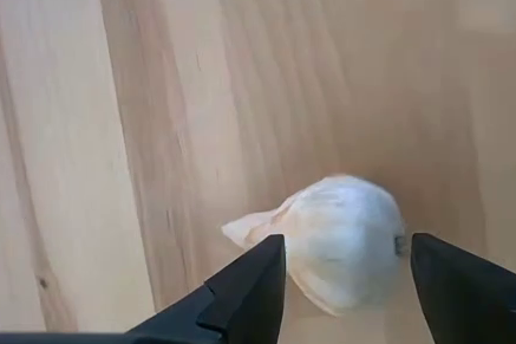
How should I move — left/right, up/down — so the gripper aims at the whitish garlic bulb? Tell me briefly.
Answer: That's 0.002 m left and 0.005 m up.
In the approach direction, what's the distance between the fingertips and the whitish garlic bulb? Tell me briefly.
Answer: Looks like 0.013 m.
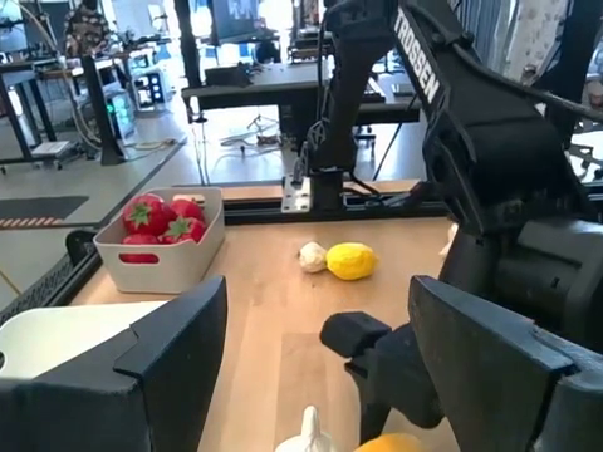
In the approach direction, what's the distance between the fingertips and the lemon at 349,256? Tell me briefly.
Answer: Looks like 0.394 m.
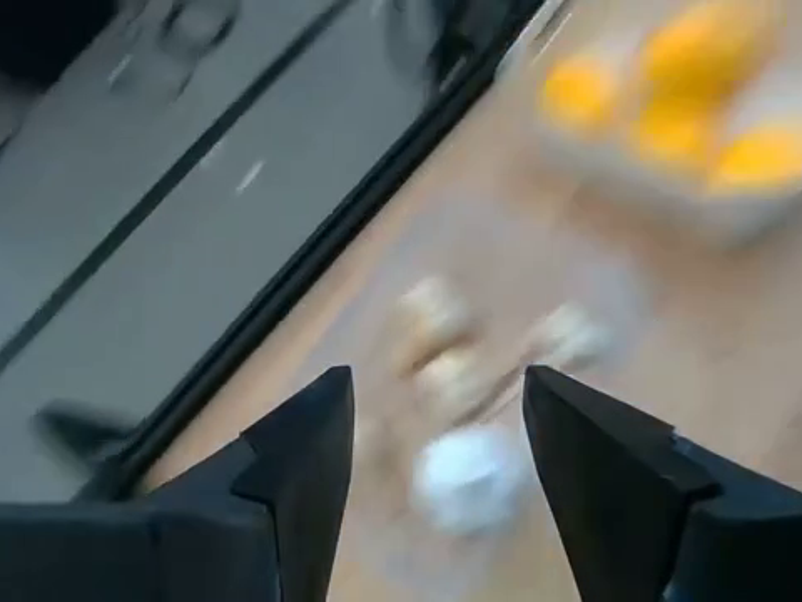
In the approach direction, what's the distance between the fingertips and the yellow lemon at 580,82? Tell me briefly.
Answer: Looks like 0.287 m.
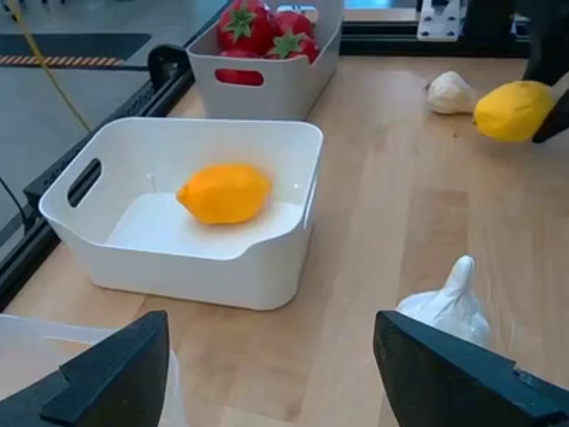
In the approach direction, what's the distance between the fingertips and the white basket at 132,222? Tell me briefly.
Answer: Looks like 0.321 m.
